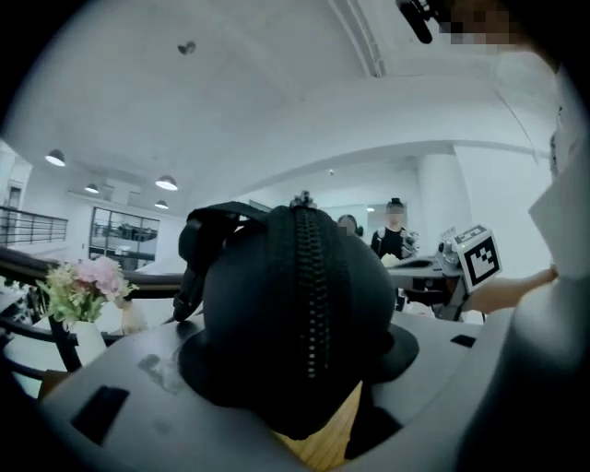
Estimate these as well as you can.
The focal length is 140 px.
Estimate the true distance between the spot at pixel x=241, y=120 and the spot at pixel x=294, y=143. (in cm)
147

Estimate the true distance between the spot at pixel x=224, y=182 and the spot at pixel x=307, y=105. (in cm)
215

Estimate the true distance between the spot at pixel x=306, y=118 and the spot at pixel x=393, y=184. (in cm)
222

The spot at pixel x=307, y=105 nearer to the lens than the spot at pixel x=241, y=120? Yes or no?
Yes.

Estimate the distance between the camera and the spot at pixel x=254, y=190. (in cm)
236

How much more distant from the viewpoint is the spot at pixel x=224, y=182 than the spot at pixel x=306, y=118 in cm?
107

